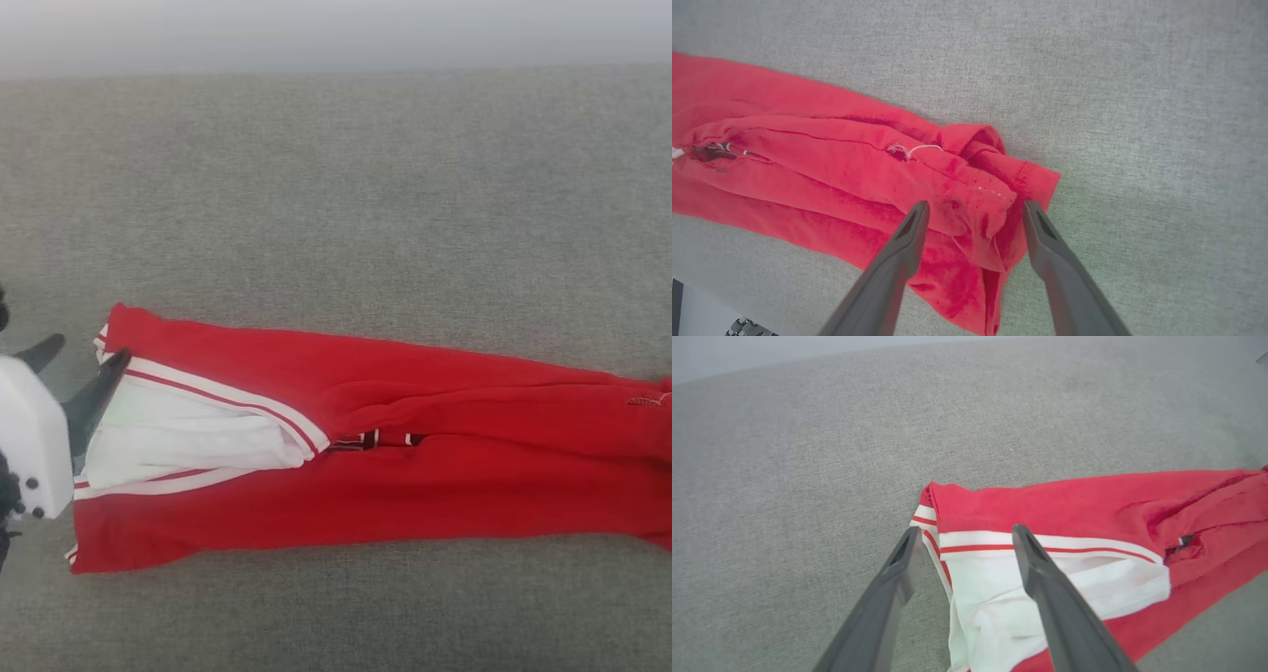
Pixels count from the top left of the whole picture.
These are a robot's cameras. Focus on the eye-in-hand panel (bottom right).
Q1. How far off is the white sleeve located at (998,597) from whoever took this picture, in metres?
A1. 0.152 metres

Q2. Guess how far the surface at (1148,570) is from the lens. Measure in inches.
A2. 6.6 inches

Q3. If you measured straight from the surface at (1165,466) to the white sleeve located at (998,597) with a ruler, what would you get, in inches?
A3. 9.4 inches

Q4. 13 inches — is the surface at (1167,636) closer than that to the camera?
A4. Yes

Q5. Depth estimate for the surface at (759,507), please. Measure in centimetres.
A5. 18.5 centimetres

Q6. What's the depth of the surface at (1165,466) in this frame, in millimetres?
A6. 245 millimetres

